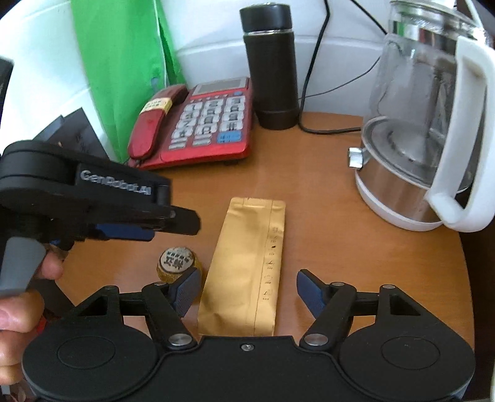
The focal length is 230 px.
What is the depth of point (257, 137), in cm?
33.0
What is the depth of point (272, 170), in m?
0.28
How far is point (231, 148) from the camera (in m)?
0.26
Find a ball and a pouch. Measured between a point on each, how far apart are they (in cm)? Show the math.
Ball: pixel (178, 263), depth ~ 17.2 cm
Pouch: pixel (247, 257), depth ~ 17.9 cm
Gap across the image ~ 5.4 cm
Depth gap = 17.9 - 17.2 = 0.7 cm
Total distance = sqrt(gap across the image**2 + depth gap**2) = sqrt(5.4**2 + 0.7**2) = 5.4 cm
